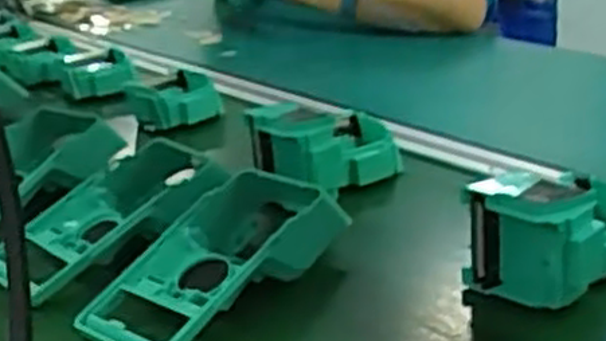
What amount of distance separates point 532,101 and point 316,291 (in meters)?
0.449

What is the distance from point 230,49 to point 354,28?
15.5cm

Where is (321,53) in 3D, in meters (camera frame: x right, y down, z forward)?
(0.023, -0.146, 1.181)

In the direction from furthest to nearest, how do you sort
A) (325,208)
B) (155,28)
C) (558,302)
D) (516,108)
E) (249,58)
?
(155,28), (249,58), (516,108), (325,208), (558,302)

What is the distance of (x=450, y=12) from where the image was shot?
3.703 ft

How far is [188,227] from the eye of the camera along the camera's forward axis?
0.640m

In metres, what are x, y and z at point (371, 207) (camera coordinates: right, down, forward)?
(0.054, 0.029, 0.741)

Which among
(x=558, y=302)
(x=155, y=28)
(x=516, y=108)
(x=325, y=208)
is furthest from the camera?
(x=155, y=28)

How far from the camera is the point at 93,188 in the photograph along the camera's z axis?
0.726m

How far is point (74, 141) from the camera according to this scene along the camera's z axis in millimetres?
821

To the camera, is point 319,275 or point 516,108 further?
point 516,108

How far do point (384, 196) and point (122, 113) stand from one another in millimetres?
354

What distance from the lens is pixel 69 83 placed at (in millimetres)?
1065

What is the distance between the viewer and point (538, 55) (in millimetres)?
1018

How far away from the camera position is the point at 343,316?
1.925 feet

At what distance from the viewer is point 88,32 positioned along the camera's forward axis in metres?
1.326

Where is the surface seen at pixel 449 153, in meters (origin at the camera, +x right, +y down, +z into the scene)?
(0.125, -0.014, 0.808)

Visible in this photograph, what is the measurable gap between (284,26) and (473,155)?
0.498 m

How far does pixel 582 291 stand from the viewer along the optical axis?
57.0cm

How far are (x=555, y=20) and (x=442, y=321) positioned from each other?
1.217 meters

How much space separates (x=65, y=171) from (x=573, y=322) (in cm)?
43.8

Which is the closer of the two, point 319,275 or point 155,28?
point 319,275
